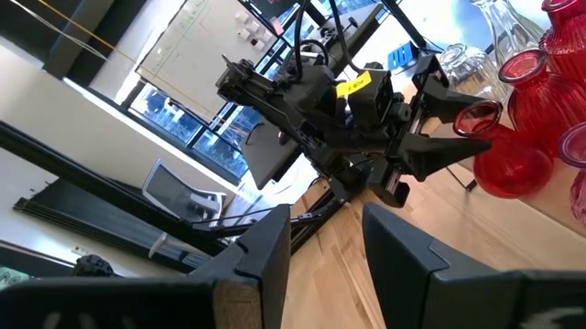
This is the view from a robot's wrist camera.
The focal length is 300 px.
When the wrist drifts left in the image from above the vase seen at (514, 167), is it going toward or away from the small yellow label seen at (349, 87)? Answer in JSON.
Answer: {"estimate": "toward"}
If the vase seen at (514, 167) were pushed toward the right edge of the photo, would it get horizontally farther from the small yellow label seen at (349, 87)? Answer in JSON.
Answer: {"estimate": "yes"}
